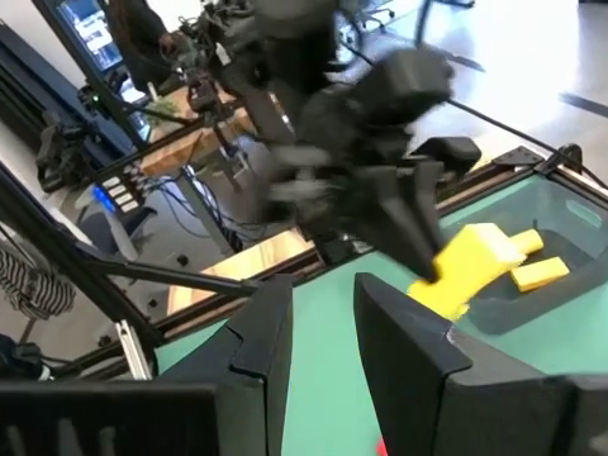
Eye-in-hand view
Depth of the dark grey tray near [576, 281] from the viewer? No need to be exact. Depth: 49 centimetres.
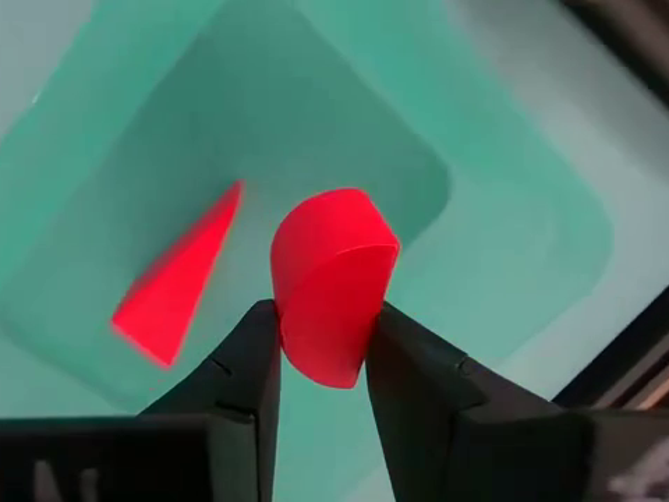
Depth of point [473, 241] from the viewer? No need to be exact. Depth: 18 centimetres.
